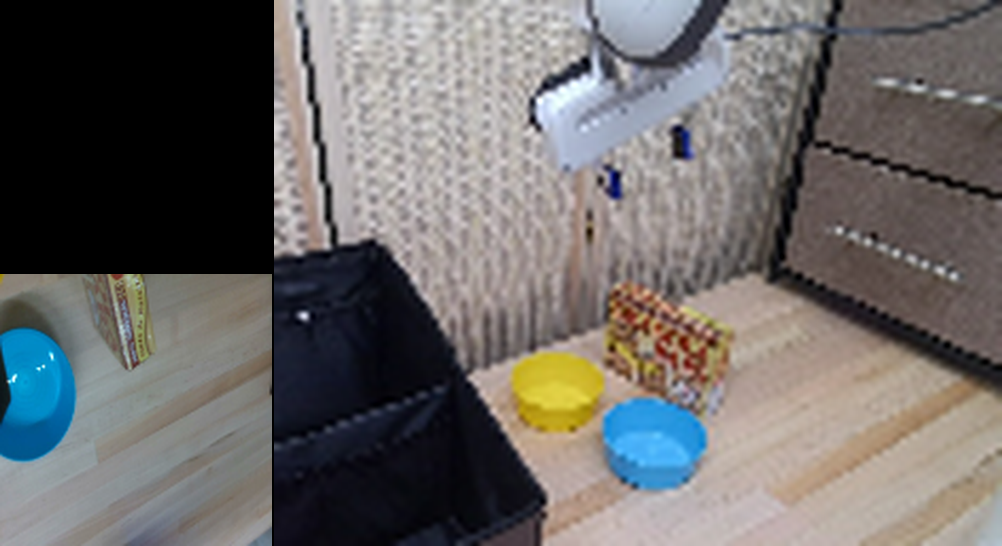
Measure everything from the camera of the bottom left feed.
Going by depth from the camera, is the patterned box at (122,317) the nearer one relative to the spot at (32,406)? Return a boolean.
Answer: True
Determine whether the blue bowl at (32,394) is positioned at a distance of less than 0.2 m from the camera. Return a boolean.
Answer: False
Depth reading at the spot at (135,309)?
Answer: 0.282 m.
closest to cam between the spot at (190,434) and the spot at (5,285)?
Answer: The spot at (5,285).
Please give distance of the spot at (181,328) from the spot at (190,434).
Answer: 0.163 m.
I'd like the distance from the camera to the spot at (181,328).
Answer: 0.447 m.
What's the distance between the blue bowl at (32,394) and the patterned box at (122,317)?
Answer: 0.198 m.
